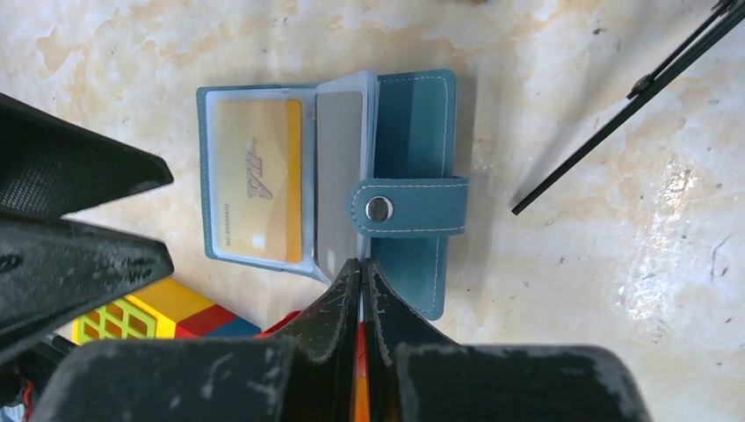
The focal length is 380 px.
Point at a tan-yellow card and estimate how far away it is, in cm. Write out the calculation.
Location: (256, 129)
Endpoints: (256, 99), (256, 257)
Span in the image = 257 - 99 = 158 px
True span ~ 8.5 cm
Distance from the camera = focal length * true span / span in the image = 380 * 8.5 / 158 = 20.4 cm
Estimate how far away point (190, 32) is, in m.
0.225
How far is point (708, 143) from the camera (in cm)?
13.5
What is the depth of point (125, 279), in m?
0.111
